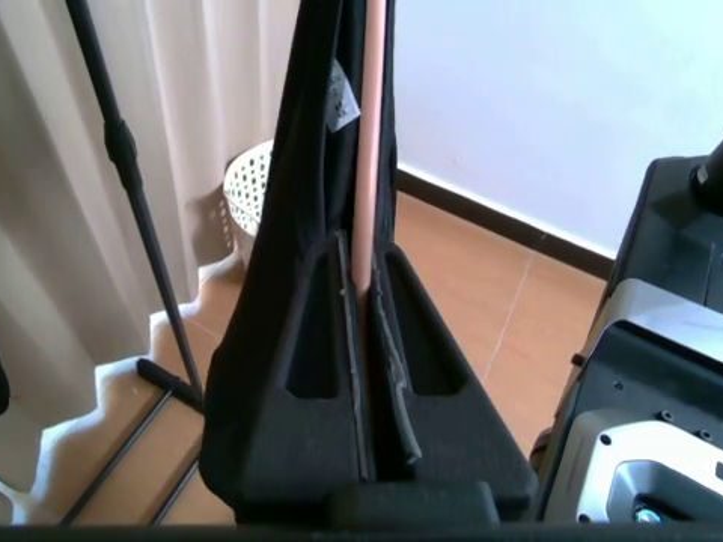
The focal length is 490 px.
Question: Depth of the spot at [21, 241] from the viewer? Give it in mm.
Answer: 757 millimetres

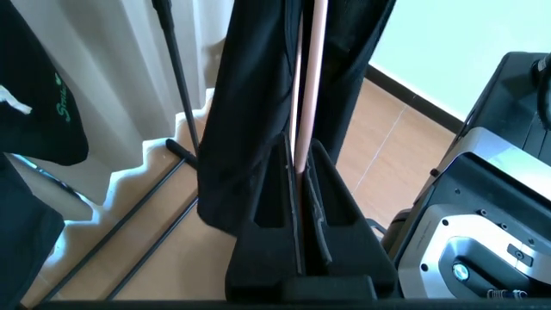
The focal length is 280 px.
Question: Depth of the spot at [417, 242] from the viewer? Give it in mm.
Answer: 314 millimetres

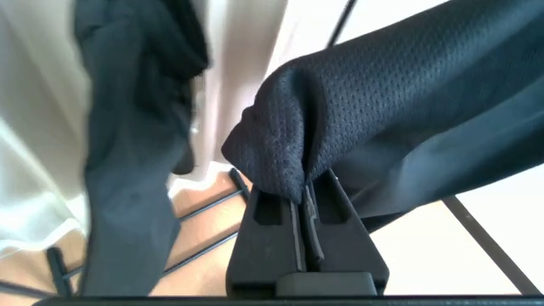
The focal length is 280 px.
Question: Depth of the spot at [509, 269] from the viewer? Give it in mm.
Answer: 1352 millimetres

